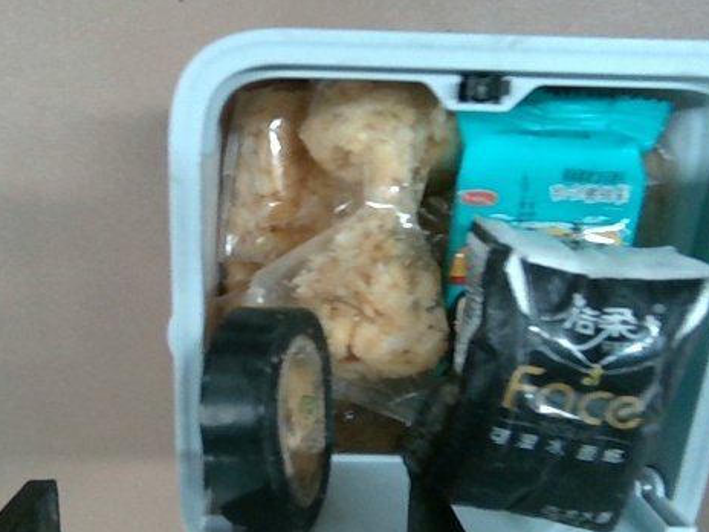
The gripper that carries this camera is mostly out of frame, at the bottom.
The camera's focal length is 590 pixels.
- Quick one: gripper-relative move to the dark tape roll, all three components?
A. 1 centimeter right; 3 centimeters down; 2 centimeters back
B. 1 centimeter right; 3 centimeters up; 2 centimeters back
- B. 1 centimeter right; 3 centimeters up; 2 centimeters back
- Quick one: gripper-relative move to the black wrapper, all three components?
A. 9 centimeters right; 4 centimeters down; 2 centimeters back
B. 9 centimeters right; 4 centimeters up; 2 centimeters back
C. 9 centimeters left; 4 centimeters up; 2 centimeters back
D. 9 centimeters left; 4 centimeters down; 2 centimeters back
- B. 9 centimeters right; 4 centimeters up; 2 centimeters back
